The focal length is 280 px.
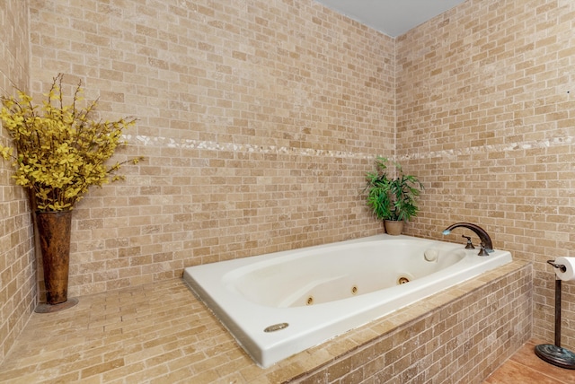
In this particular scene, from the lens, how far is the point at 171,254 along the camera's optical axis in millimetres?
2045

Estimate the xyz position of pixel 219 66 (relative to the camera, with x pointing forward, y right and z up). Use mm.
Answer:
(2217, -537, 993)

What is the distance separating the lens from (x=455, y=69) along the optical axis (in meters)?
2.85

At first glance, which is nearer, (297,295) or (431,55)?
(297,295)

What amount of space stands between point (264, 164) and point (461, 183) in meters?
2.00

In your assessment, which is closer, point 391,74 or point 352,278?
point 352,278

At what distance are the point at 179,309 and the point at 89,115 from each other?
52.8 inches

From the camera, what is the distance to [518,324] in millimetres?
2152

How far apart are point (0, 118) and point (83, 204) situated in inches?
25.6

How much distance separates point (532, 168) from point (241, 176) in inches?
96.0

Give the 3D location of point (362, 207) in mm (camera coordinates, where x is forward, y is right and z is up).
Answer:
(3176, 851, -178)

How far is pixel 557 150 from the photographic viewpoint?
221cm

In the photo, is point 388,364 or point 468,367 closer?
point 388,364

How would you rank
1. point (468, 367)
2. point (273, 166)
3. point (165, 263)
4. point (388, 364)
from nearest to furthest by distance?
1. point (388, 364)
2. point (468, 367)
3. point (165, 263)
4. point (273, 166)

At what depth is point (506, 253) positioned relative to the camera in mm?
2324

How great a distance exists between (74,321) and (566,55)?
149 inches

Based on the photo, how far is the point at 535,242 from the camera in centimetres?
234

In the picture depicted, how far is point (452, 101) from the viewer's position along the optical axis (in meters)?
2.88

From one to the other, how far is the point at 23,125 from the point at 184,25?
4.14ft

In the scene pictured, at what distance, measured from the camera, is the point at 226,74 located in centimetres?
225

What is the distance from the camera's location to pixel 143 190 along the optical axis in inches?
76.7

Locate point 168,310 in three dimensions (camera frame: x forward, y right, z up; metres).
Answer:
(1.56, -0.66, -0.66)

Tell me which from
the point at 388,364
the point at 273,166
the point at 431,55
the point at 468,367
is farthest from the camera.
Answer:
the point at 431,55
